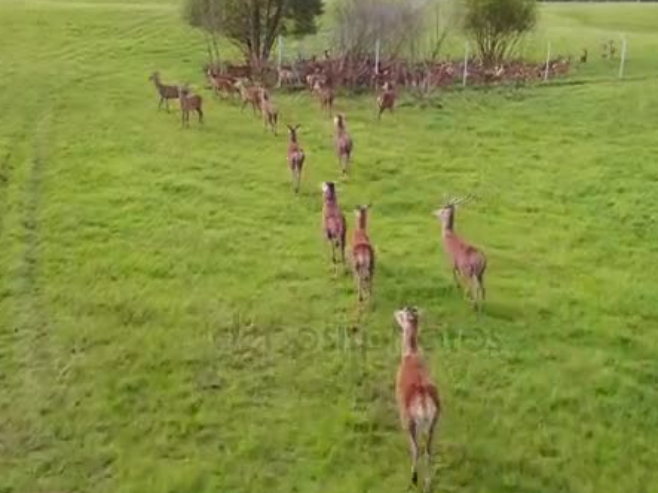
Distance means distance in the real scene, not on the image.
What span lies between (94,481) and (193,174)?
11.4 meters

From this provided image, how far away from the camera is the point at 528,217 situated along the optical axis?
1648 centimetres

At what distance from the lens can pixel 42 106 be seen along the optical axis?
25.9 metres

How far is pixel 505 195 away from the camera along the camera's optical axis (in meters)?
17.8

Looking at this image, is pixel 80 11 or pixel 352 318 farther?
pixel 80 11

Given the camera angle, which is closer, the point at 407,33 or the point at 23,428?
the point at 23,428

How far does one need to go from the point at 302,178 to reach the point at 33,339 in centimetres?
849

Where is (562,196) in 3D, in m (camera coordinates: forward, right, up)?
(17.77, 5.02, 1.07)

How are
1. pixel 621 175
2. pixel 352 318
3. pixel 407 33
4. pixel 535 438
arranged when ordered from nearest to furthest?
pixel 535 438, pixel 352 318, pixel 621 175, pixel 407 33

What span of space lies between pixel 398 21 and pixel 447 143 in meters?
14.8

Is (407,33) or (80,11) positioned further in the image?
(80,11)

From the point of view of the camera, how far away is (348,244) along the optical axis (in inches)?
527

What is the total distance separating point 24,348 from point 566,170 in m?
13.3

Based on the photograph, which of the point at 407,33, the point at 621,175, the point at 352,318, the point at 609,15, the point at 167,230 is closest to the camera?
the point at 352,318

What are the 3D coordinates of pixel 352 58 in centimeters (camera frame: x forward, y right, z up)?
(3288, 94, 742)

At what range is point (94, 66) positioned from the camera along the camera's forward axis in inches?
1327

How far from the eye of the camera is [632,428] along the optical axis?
917 cm

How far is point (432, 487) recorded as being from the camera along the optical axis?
819 centimetres

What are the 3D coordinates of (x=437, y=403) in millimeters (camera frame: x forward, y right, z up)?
(7878, 1029, -1487)

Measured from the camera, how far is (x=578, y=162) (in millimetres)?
20357

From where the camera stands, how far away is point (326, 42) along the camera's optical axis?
130 feet

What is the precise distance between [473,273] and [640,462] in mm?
3864

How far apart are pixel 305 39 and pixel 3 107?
58.5 ft
